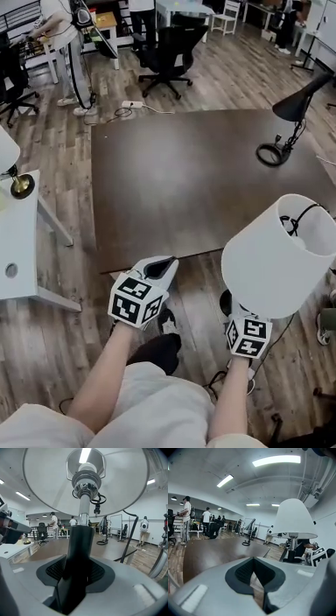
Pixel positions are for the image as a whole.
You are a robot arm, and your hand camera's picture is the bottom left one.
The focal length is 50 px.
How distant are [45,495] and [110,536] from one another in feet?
15.46

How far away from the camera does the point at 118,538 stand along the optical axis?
11.826 feet

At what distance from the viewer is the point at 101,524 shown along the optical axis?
29.51 inches

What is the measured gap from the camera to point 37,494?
0.08 m

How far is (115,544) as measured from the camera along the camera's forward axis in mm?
722

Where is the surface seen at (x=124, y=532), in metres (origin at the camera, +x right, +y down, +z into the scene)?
(2.855, 0.038, 3.244)

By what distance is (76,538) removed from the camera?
7.7cm

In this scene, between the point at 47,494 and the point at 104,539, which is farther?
the point at 104,539

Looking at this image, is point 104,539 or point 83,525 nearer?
point 83,525

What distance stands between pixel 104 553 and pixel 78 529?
0.53m

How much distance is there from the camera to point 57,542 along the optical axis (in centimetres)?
75.1

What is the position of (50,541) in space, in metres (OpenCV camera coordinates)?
(-0.566, 0.171, 0.744)

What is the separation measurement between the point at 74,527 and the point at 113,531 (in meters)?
4.70

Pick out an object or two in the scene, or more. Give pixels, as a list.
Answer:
- shade (50,475)

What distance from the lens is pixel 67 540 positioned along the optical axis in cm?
88.4

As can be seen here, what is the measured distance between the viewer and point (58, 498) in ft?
0.39

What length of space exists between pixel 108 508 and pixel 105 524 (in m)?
0.65

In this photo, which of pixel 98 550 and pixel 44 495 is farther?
pixel 98 550
